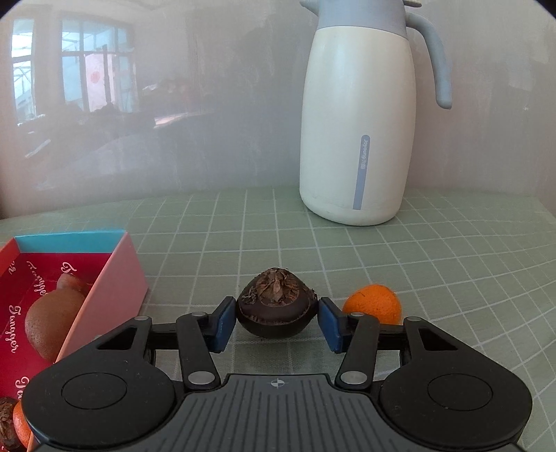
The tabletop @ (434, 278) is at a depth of 202 millimetres.
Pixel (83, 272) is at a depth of 186 millimetres.
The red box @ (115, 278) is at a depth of 143 millimetres.
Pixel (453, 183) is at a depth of 372 millimetres.
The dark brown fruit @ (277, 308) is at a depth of 129 millimetres.
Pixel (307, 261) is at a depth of 228 millimetres.
